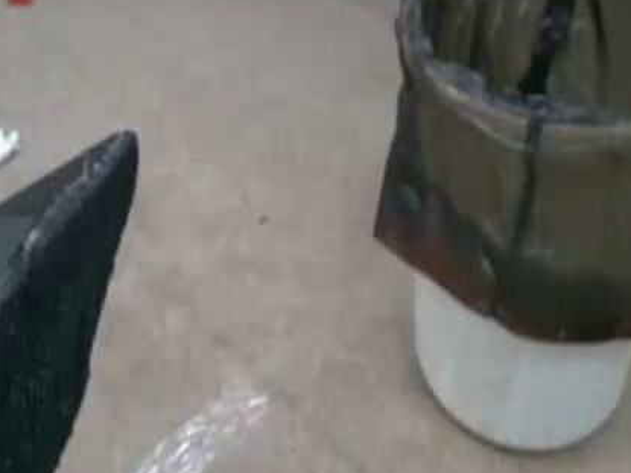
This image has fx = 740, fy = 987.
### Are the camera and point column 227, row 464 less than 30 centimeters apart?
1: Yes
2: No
2: No

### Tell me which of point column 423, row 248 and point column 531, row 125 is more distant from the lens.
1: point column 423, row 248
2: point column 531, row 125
1: point column 423, row 248

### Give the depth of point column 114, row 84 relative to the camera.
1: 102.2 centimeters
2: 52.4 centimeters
1: 102.2 centimeters

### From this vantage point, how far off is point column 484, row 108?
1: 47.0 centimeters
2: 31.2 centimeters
1: 47.0 centimeters

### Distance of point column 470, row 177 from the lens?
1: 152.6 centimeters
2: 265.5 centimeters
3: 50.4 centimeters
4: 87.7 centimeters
3: 50.4 centimeters

